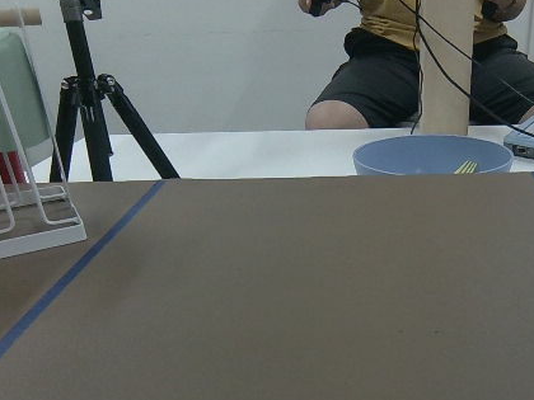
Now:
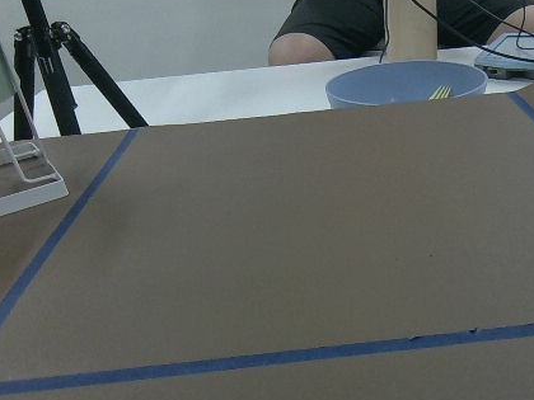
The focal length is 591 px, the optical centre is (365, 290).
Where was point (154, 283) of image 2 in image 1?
[152, 336]
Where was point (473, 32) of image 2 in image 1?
[505, 112]
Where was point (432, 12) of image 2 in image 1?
[466, 90]
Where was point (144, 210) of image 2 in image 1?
[156, 260]
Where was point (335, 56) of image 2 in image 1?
[369, 125]
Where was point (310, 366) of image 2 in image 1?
out of view
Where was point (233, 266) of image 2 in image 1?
[234, 325]
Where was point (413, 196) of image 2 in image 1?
[426, 268]
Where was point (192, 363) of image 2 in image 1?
out of view
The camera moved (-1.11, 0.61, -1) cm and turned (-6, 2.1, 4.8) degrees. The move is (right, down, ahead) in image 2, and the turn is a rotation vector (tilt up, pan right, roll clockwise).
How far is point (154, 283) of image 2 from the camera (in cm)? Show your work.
In image 1: (152, 336)
Lens distortion: small
Without the rotation = (152, 336) rotated by (6, -2.1, -4.8) degrees = (130, 293)
Disparity in x = 130 − 154 = -24 px
Pixels from centre = 130 − 365 = -235 px
Depth = (focal length × move right − pixels from centre × move ahead) / disparity = (591 × (-1.11) − (-235) × (-1)) / (-24) = (-656.01 − 235) / (-24) = -891.01 / (-24) = 37.1 cm
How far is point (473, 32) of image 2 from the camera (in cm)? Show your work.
In image 1: (505, 112)
Lens distortion: small
Without the rotation = (505, 112) rotated by (6, -2.1, -4.8) degrees = (469, 33)
Disparity in x = 469 − 473 = -4 px, too small to triangulate
Estimated depth ≈ 136.3 cm
